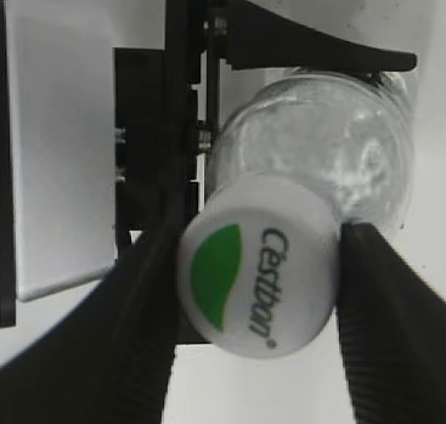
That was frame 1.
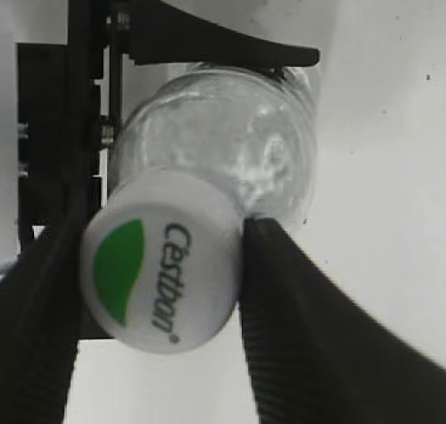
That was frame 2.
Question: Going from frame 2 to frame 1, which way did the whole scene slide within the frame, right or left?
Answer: right

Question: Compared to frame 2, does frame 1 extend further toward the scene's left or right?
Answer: left

